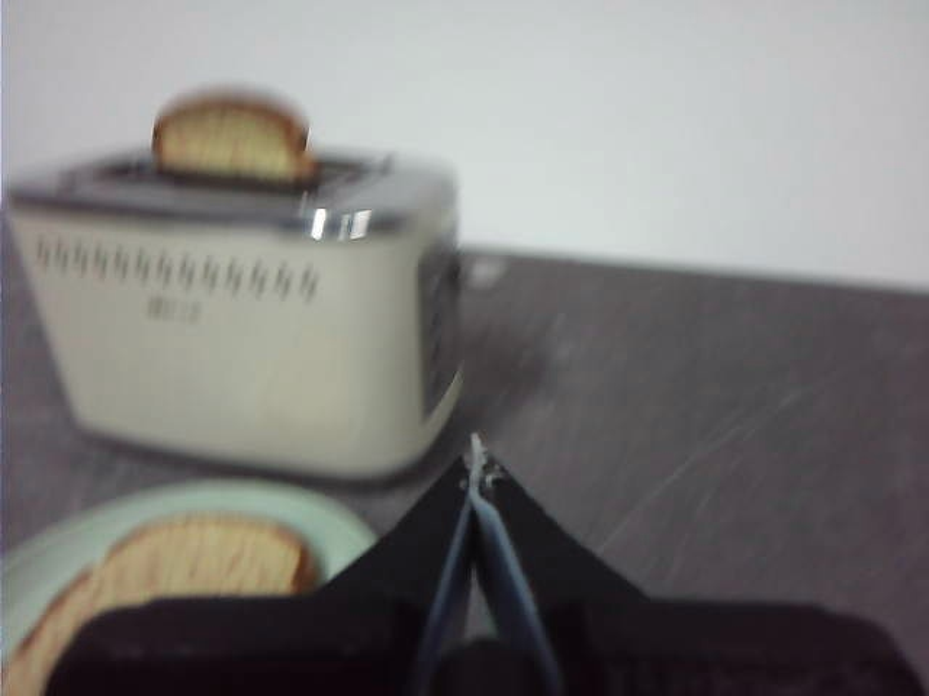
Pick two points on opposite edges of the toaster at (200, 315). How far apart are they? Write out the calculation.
Real size ~ 24.3 cm
Edge pixels: (41, 318), (456, 312)
Apparent size = sqrt((456 - 41)**2 + (318 - 312)**2) = 415 px
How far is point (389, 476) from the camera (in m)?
0.390
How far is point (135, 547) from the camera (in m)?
0.330
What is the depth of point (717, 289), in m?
0.704
